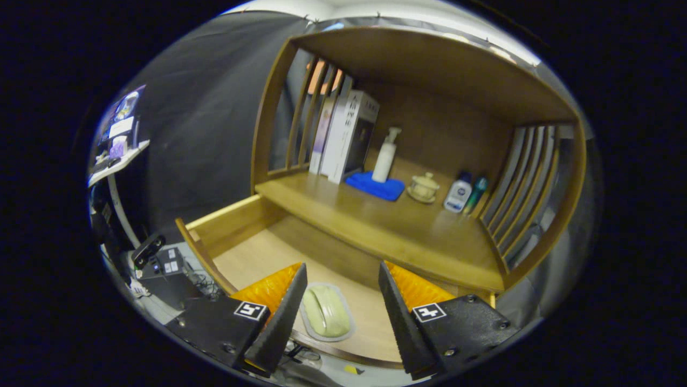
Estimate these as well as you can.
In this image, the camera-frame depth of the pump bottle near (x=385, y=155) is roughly 19 inches.
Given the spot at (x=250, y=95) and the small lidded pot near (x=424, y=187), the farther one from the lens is the spot at (x=250, y=95).
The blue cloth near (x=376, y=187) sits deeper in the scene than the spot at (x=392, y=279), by 12 inches.
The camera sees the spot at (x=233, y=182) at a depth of 43 inches.
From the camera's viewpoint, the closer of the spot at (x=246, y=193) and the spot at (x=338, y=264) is the spot at (x=338, y=264).
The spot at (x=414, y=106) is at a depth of 17 inches.
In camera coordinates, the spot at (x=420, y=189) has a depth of 17 inches.
